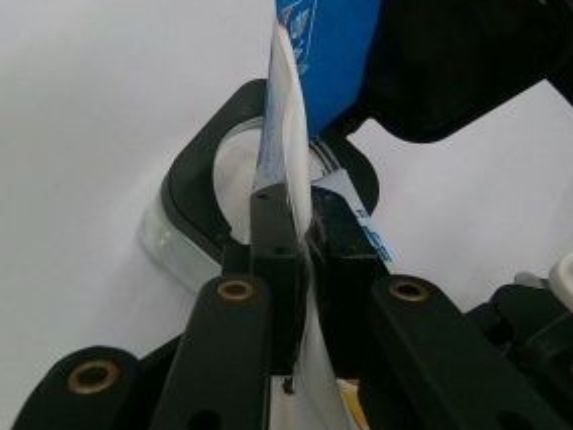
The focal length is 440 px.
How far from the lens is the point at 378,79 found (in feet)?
0.567

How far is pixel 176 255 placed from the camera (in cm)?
20.6

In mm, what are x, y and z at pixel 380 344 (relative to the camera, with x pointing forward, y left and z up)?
(74, -15, -21)

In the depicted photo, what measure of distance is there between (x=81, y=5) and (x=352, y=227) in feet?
0.742

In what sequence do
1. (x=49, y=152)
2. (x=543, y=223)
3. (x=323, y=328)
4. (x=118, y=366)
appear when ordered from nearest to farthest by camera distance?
(x=118, y=366) < (x=323, y=328) < (x=49, y=152) < (x=543, y=223)

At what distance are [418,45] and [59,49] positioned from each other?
183mm

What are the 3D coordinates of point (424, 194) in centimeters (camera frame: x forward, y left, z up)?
(31.3, -9.5, 1.4)

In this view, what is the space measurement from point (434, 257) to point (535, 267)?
9.7 cm

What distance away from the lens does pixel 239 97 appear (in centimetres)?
16.9

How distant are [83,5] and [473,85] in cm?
21.0

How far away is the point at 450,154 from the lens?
336 millimetres

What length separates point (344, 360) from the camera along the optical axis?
0.287ft

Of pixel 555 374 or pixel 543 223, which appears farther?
pixel 543 223

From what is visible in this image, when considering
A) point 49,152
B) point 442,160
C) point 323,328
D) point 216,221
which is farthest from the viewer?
point 442,160

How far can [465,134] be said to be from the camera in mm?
349

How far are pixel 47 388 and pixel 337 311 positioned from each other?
0.171 ft

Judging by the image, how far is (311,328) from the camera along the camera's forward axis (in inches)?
3.47

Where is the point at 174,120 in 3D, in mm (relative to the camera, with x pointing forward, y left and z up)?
(244, 64, 54)

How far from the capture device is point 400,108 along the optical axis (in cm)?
17.6

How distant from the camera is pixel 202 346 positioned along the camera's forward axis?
6.1 cm

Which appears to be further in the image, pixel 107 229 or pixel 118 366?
pixel 107 229

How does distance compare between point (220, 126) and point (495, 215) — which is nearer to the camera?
point (220, 126)

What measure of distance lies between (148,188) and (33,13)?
0.373 feet
